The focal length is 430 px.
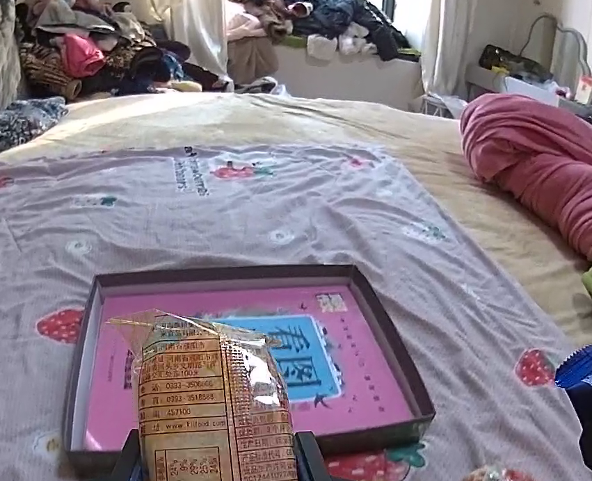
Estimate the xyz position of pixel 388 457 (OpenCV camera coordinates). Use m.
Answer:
(0.083, 0.174, 0.319)

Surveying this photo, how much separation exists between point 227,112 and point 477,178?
2.492 ft

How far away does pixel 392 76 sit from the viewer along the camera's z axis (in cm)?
290.2

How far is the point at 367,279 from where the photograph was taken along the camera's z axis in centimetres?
48.9

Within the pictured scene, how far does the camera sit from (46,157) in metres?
0.825

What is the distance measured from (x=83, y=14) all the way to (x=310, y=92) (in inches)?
62.92

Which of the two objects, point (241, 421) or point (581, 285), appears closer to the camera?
point (241, 421)

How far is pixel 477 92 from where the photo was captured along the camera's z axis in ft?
9.743

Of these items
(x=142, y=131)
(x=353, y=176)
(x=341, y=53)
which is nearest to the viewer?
(x=353, y=176)

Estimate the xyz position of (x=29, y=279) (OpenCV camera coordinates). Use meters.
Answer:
(-0.325, 0.036, 0.456)

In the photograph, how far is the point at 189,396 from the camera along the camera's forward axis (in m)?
0.101

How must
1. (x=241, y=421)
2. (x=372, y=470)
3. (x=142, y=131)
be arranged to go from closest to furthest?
(x=241, y=421), (x=372, y=470), (x=142, y=131)

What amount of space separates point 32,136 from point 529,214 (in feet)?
4.248

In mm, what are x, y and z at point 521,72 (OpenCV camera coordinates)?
(1698, -1322, 2730)

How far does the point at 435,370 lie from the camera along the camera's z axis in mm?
415

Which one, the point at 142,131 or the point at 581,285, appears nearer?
the point at 581,285

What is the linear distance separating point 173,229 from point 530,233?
0.682m

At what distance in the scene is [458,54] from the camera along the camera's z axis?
280.7 cm

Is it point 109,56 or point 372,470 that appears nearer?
point 372,470

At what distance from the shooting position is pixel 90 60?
4.756 ft

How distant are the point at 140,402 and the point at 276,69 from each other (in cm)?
285.6

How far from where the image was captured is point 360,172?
0.873m

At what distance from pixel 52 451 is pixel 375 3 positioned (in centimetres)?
379.6
